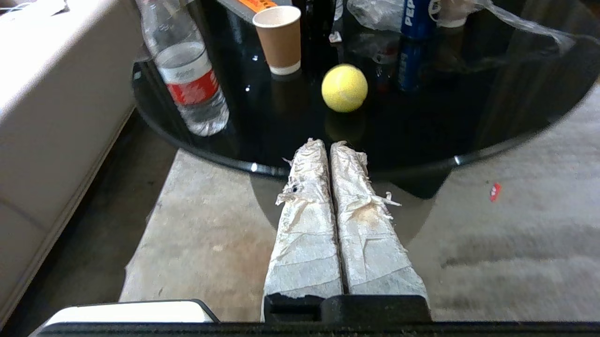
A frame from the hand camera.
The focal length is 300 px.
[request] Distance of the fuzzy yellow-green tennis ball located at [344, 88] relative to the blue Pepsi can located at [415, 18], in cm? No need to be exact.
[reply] Roughly 26cm.
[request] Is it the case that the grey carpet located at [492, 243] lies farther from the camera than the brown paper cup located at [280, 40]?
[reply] Yep.
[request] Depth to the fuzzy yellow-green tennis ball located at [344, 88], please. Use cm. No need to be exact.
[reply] Roughly 41cm.
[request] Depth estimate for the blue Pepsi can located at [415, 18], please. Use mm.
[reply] Roughly 543mm.
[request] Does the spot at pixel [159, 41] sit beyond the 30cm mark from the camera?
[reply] Yep.
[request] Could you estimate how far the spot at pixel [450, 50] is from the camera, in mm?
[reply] Roughly 536mm.
